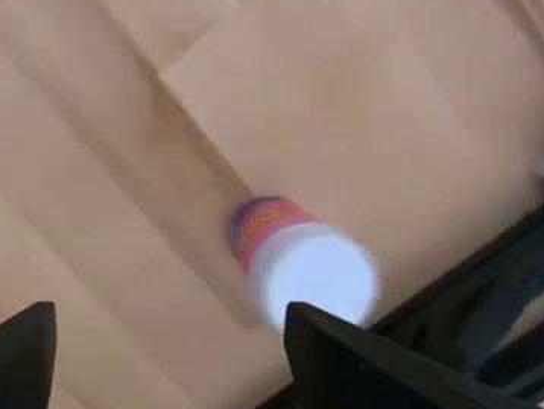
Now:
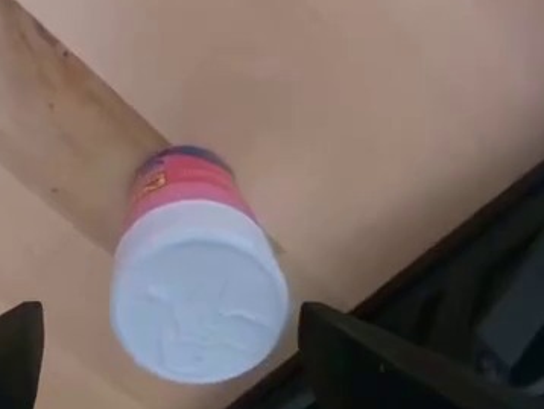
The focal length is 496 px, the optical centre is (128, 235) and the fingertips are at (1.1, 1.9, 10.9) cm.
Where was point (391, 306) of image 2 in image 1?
[390, 331]
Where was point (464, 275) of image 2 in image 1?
[443, 310]
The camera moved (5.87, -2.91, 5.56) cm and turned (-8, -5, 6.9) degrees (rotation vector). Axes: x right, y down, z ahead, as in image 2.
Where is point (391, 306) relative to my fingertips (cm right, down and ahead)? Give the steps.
Match in image 1: (390, 331)
Lens distortion: small
Without the rotation = (390, 331) rotated by (8, 5, -6.9) degrees = (450, 228)
Parallax in y = 228 − 306 = -78 px
Pixels from centre = 228 − 235 = -7 px
Depth = (focal length × move down − pixels from centre × move ahead) ÷ parallax = (496 × (-2.91) − (-7) × 5.56) ÷ (-78) = (-1443.36 − (-38.92)) ÷ (-78) = -1404.44 ÷ (-78) = 18.0 cm
Right of the camera = (x − centre x) × depth ÷ focal length = (391 − 128) × 18.0 ÷ 496 = 9.5 cm
Down from the camera = (y − centre y) × depth ÷ focal length = (306 − 235) × 18.0 ÷ 496 = 2.6 cm
From the fingertips = (right, down, depth) − fingertips = (9.5, 2.6, 18.0) − (1.1, 1.9, 10.9) = (8.4, 0.7, 7.1) cm
Between the fingers? no
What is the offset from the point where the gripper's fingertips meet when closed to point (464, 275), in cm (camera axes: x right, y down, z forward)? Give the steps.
Match in image 1: (443, 310)
Lens distortion: small
Without the rotation = (443, 310) rotated by (8, 5, -6.9) degrees = (508, 200)
Parallax in y = 200 − 275 = -75 px
Pixels from centre = 200 − 235 = -35 px
Depth = (focal length × move down − pixels from centre × move ahead) ÷ parallax = (496 × (-2.91) − (-35) × 5.56) ÷ (-75) = (-1443.36 − (-194.6)) ÷ (-75) = -1248.76 ÷ (-75) = 16.7 cm
Right of the camera = (x − centre x) × depth ÷ focal length = (464 − 128) × 16.7 ÷ 496 = 11.3 cm
Down from the camera = (y − centre y) × depth ÷ focal length = (275 − 235) × 16.7 ÷ 496 = 1.3 cm
From the fingertips = (right, down, depth) − fingertips = (11.3, 1.3, 16.7) − (1.1, 1.9, 10.9) = (10.2, -0.6, 5.8) cm
Between the fingers? no
